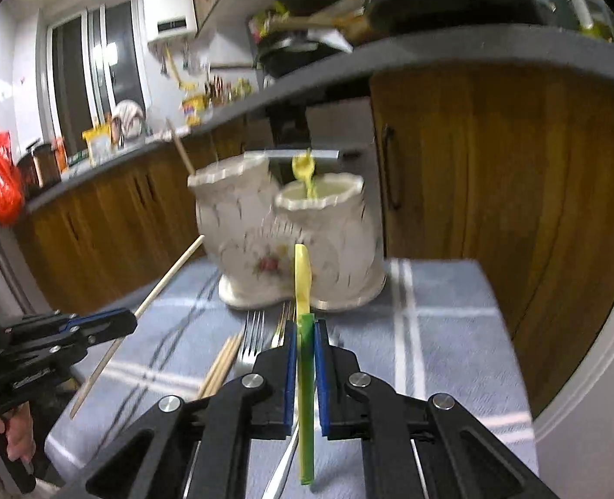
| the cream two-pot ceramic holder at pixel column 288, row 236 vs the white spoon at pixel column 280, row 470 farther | The cream two-pot ceramic holder. |
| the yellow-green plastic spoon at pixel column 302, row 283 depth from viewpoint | 12.5 cm. |
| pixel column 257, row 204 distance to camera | 23.1 cm. |
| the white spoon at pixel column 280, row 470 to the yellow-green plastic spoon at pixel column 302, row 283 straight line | 13.0 cm. |
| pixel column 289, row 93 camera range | 53.8 cm. |
